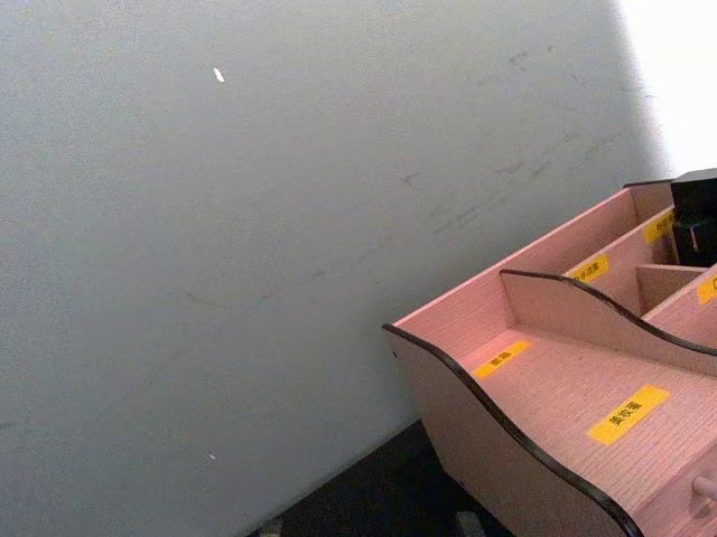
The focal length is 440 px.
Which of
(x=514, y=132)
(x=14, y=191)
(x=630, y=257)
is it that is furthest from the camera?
(x=514, y=132)

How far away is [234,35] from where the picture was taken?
0.334m

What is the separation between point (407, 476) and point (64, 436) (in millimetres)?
292

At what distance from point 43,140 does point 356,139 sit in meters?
0.233

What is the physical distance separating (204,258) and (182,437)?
0.519ft

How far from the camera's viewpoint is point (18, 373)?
1.073 ft

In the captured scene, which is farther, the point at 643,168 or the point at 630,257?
the point at 643,168

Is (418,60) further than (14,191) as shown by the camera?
Yes

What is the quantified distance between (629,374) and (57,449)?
43.3 centimetres

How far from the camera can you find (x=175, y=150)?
1.100ft

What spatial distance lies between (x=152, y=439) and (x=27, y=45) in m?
0.309

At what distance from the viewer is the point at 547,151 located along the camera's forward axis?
450 mm

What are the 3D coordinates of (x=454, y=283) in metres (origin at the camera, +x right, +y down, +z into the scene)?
(0.094, 0.022, 0.441)

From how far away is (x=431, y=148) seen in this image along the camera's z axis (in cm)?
40.6

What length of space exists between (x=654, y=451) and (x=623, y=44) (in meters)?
0.409

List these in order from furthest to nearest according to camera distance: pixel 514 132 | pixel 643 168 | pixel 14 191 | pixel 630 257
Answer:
pixel 643 168 > pixel 514 132 > pixel 630 257 > pixel 14 191

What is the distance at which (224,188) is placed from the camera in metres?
0.353

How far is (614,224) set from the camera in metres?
0.423

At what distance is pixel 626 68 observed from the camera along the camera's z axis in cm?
46.4

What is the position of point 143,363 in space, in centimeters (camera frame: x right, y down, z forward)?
(-17.6, 8.2, 35.6)

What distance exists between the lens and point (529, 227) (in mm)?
461

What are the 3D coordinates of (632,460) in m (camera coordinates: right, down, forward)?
(0.157, 0.115, 0.253)
